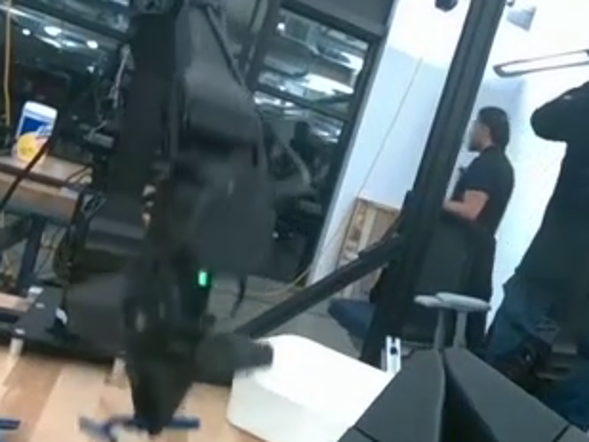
> How far is the spot at [75, 414] from me, looking through this camera?
Options: 23.7 in | 97.0 in | 196.2 in | 48.0 in
23.7 in
> What's the distance to the spot at [515, 421] from the camera position?
Options: 0.9 in | 2.8 in | 1.6 in
2.8 in
> How far back from the lens is the spot at [260, 225]?
Options: 18.3 in | 26.1 in | 12.9 in | 37.1 in
18.3 in
> closest to cam between the spot at [401, 80] and the spot at [435, 421]?
Options: the spot at [435, 421] | the spot at [401, 80]
the spot at [435, 421]
> From the camera, how far is the spot at [105, 364]?
Options: 82.4 in | 29.4 in | 49.2 in | 17.5 in
29.4 in
> Between the spot at [401, 80] and the spot at [309, 50], how far is it?
Options: 48.6 in | 26.3 in
26.3 in
